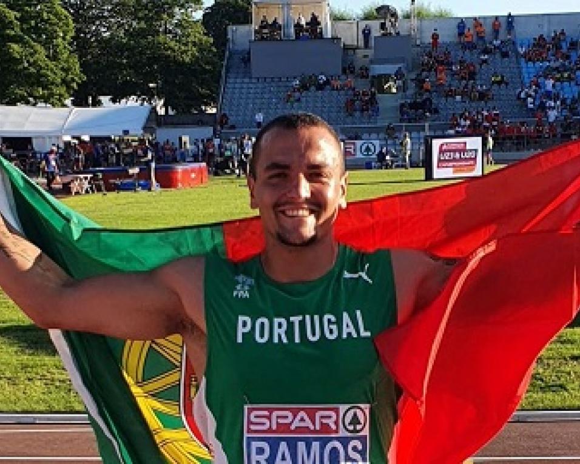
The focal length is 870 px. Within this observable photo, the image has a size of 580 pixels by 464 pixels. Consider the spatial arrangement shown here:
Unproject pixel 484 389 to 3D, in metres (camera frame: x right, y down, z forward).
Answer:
(0.57, 0.46, 2.57)

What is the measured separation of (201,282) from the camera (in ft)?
8.14

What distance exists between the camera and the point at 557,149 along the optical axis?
312 centimetres

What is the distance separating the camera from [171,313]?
256 centimetres

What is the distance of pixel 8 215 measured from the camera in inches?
123

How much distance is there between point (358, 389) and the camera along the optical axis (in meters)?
2.36

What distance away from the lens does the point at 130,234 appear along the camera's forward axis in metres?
3.36

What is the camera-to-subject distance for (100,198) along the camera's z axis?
2359 centimetres

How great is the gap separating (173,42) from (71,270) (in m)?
59.4

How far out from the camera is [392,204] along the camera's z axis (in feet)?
11.2

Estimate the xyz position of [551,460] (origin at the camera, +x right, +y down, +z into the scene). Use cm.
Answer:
(168, 147, 561)

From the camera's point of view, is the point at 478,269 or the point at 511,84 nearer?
the point at 478,269

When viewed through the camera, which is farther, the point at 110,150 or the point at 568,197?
the point at 110,150

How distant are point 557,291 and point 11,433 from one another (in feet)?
15.9

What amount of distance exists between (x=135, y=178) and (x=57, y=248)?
79.2 ft

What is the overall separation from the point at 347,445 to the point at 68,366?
1.22m

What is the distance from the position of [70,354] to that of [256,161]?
1.15m

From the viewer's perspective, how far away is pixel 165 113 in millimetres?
63750

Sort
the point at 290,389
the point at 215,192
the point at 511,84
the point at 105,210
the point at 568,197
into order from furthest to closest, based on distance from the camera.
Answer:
1. the point at 511,84
2. the point at 215,192
3. the point at 105,210
4. the point at 568,197
5. the point at 290,389

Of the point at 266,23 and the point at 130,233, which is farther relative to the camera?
the point at 266,23

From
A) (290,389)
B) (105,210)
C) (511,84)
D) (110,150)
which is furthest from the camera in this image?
(511,84)

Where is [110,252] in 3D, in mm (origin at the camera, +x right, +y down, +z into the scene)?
(-685, 76, 3322)

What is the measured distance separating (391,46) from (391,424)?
44.9 meters
